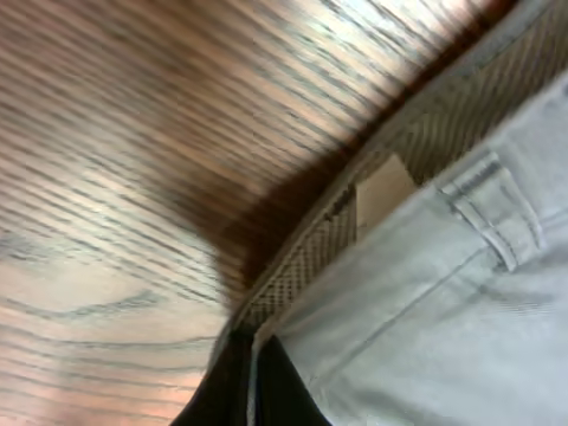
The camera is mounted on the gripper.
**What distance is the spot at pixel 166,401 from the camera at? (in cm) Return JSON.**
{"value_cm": 13.0}

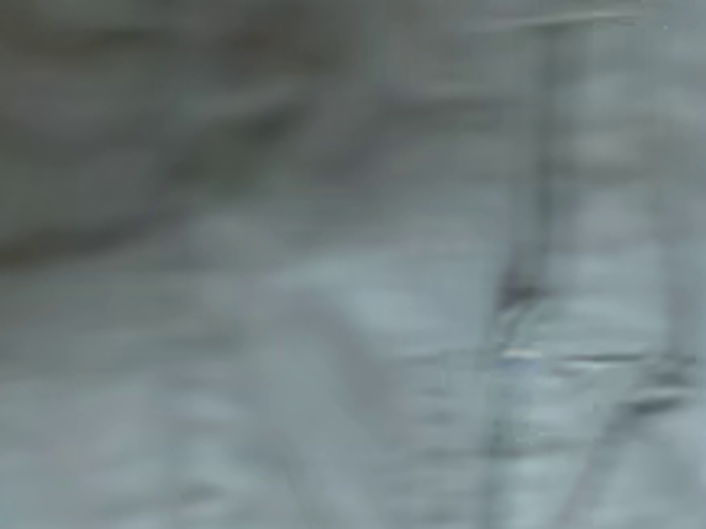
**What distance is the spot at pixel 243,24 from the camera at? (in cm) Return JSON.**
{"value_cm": 17.1}

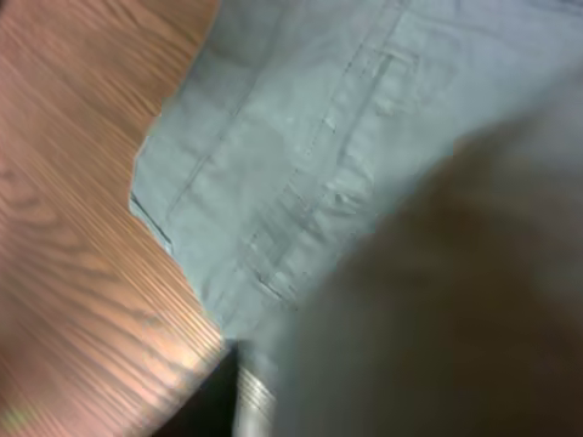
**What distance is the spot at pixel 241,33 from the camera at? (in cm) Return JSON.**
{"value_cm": 23.5}

